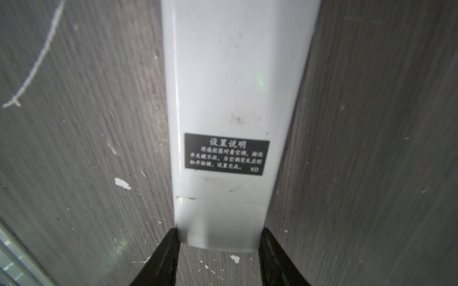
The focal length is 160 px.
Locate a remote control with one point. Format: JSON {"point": [230, 74]}
